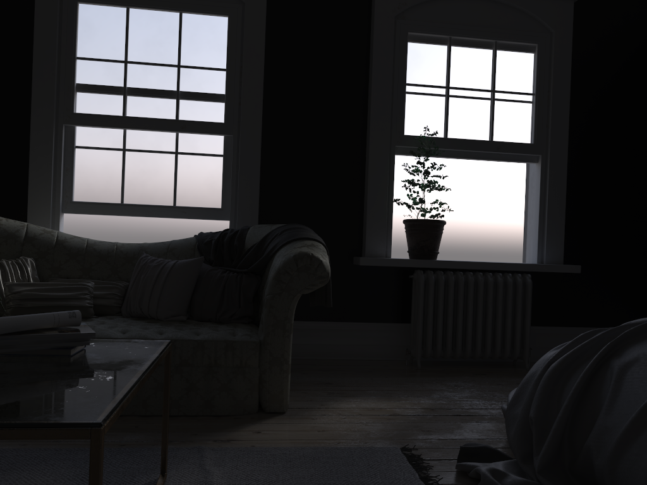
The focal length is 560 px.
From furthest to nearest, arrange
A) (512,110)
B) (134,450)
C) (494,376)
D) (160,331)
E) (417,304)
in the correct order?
(512,110) > (417,304) > (494,376) > (160,331) > (134,450)

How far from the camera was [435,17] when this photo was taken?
4.97m

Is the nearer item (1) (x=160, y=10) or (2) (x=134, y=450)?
(2) (x=134, y=450)

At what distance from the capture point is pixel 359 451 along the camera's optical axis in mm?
2664

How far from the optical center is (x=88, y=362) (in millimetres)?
1800

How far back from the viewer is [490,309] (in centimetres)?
475

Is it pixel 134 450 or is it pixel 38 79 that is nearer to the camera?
pixel 134 450

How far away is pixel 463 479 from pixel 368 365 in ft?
7.74

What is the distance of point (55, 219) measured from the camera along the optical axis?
4.55 metres

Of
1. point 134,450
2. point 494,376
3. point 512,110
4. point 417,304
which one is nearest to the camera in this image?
point 134,450

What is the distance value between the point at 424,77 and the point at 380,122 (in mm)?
594

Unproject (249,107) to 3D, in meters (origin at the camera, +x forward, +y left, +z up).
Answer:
(4.72, 0.62, 1.24)

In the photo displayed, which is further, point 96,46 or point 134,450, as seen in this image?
point 96,46

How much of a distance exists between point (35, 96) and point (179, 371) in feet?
9.12

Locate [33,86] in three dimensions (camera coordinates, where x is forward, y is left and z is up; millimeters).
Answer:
(4490, 2322, 1343)

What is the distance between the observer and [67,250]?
403 centimetres

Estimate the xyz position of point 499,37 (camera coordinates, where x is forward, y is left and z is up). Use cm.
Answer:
(503, -158, 194)

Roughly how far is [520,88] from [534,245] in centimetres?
143

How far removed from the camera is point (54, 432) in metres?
1.18

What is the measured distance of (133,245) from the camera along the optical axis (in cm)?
421

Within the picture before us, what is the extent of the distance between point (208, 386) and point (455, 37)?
372 cm

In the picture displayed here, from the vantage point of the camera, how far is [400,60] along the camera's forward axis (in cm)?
491

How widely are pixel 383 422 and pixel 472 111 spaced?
10.1 feet
